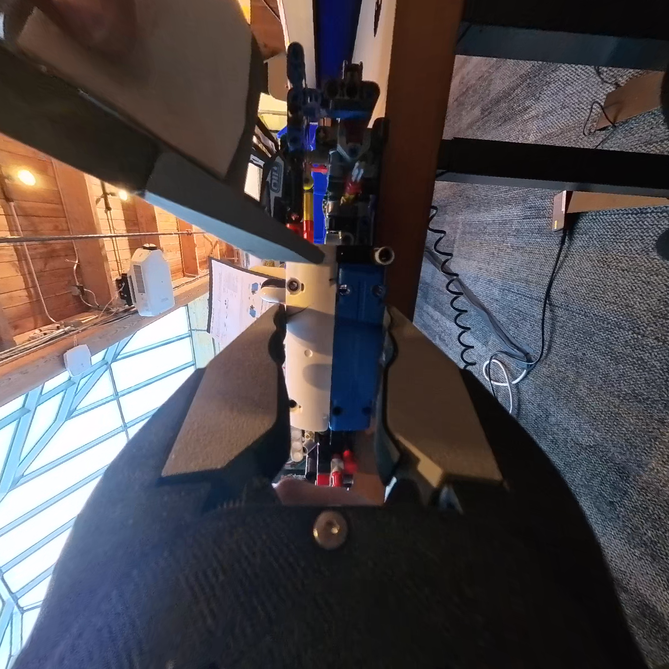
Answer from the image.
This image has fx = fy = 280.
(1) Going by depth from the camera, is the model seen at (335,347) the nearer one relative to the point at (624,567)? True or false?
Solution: true
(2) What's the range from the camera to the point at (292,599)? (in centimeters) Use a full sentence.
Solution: From the lens, the point at (292,599) is about 4.2 centimeters away.
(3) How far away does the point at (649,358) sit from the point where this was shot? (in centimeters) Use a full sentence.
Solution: The depth of the point at (649,358) is 60.2 centimeters.
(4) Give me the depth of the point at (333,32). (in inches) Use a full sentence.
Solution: Relative to the camera, the point at (333,32) sits at a depth of 14.4 inches.
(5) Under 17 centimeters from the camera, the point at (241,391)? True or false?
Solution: true
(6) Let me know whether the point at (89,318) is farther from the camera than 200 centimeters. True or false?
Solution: true
